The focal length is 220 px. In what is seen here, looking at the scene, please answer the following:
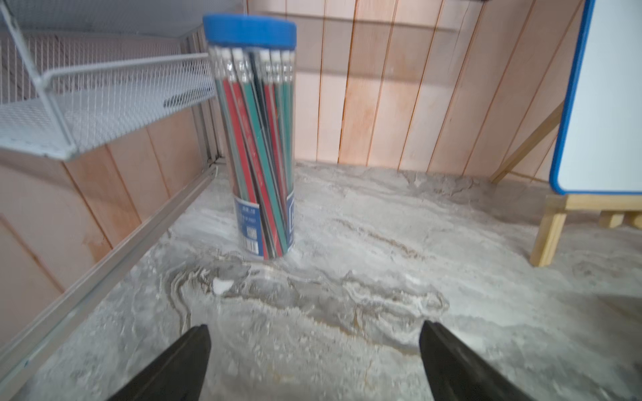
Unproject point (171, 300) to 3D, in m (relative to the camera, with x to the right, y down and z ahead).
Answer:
(-0.130, 0.081, 0.204)

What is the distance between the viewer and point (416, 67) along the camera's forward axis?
1.312 feet

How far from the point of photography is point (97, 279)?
22.1cm

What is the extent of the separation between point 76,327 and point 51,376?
34 mm

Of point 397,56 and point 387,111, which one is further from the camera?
point 387,111

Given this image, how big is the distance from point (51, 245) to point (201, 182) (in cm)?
18.4

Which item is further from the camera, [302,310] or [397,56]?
[397,56]

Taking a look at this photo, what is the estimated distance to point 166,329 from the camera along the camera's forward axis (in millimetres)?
184

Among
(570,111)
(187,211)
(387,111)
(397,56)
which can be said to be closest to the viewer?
(570,111)

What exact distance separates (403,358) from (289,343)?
0.091m

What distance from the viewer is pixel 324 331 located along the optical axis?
0.622 ft

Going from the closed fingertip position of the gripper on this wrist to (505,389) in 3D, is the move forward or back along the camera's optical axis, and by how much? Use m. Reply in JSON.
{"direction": "back", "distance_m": 0.036}

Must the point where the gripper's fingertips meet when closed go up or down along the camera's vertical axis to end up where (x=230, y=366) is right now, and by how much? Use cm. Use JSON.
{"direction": "down", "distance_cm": 6.1}

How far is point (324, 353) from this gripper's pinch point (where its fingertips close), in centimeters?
10.0

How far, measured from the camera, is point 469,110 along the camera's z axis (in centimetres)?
42.4

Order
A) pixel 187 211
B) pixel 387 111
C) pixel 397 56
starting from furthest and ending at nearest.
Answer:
1. pixel 387 111
2. pixel 397 56
3. pixel 187 211

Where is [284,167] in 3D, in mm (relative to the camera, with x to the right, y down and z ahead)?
(-29, -32, 210)

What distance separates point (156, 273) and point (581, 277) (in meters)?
0.459

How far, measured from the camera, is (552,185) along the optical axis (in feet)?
0.737

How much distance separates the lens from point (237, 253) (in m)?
0.251

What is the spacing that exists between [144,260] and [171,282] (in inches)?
2.03

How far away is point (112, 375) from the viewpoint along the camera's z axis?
0.517 ft

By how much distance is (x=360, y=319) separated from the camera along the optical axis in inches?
7.86

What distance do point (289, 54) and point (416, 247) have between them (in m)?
0.234

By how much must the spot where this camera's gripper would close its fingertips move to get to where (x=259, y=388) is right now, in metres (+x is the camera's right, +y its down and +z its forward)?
(-0.039, 0.069, 0.061)

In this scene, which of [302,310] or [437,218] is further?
[437,218]

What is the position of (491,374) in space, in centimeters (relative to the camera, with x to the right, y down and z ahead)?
(5.0, 4.5, 6.4)
